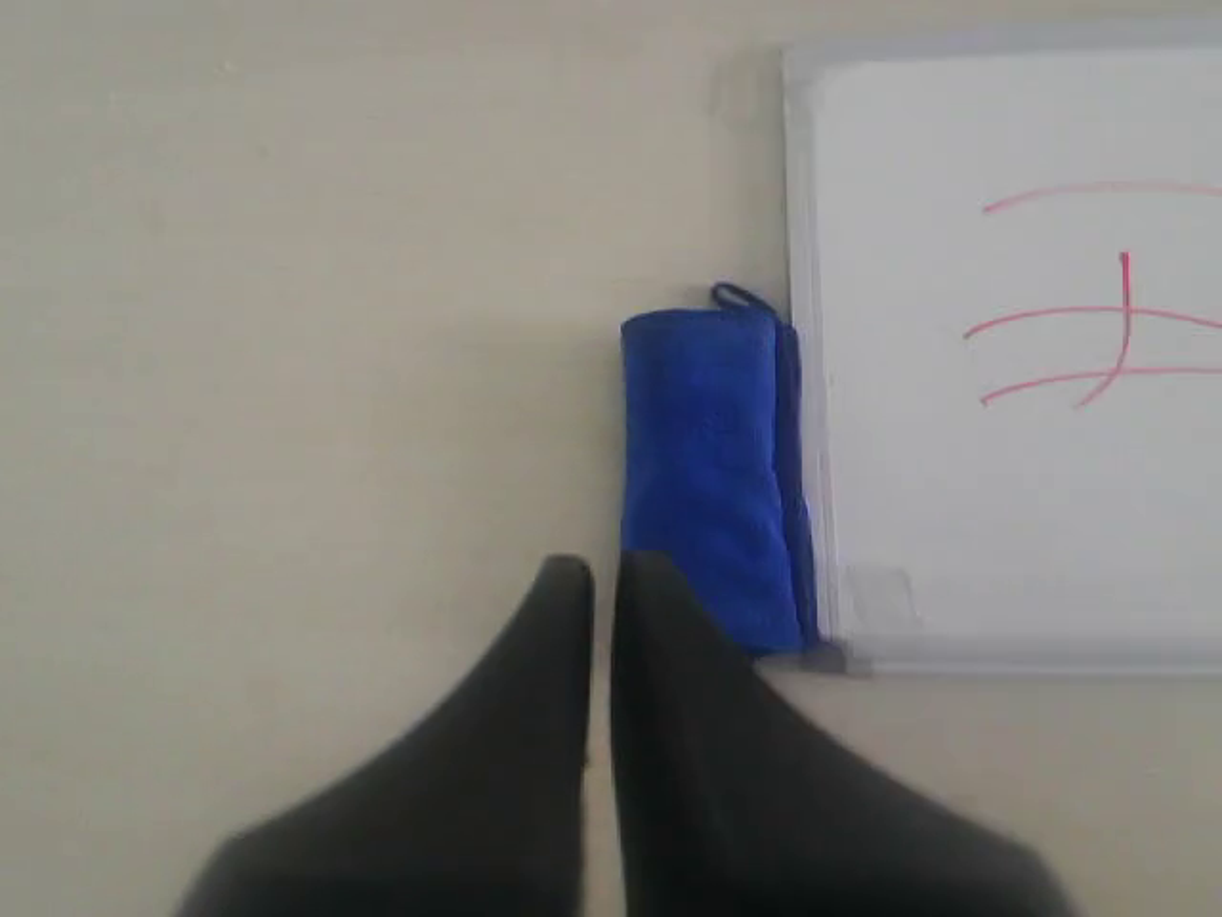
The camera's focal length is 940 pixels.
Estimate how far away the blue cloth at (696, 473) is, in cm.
39.5
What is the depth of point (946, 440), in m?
0.410
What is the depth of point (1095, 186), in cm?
42.9
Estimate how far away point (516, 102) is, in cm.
48.2
